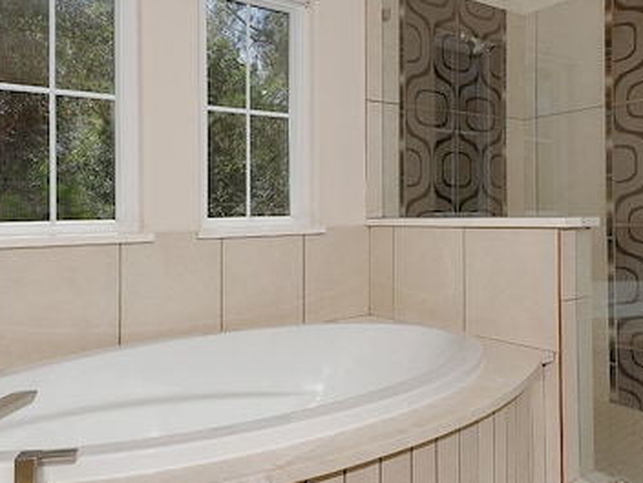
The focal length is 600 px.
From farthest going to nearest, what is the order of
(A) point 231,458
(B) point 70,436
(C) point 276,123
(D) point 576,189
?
(C) point 276,123
(D) point 576,189
(B) point 70,436
(A) point 231,458

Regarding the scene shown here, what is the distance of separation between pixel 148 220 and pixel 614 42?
1843 millimetres

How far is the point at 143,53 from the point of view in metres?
2.17

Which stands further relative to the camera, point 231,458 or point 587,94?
point 587,94

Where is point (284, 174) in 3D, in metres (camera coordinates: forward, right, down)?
(2.61, -0.15, -0.28)

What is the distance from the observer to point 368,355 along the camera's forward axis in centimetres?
226

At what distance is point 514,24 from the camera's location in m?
2.60

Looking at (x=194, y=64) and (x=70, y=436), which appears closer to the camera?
(x=70, y=436)

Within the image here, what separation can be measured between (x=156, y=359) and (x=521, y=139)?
1.69 meters

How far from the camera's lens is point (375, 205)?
2.75 metres

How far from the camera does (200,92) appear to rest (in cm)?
230

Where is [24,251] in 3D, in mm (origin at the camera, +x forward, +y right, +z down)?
(1979, -902, 31)

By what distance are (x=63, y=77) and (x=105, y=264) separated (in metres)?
0.64

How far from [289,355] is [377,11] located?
5.20ft

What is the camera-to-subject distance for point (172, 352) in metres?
2.02

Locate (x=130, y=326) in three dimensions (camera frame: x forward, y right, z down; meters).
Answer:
(2.16, -0.64, 0.29)

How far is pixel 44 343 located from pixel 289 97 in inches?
52.3

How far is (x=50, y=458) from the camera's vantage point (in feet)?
3.40

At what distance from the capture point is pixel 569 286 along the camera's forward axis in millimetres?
1828

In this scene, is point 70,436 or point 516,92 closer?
point 70,436

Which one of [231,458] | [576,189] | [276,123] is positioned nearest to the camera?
[231,458]

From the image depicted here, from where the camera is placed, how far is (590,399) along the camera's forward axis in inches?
73.1

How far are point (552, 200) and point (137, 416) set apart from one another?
1.65 metres
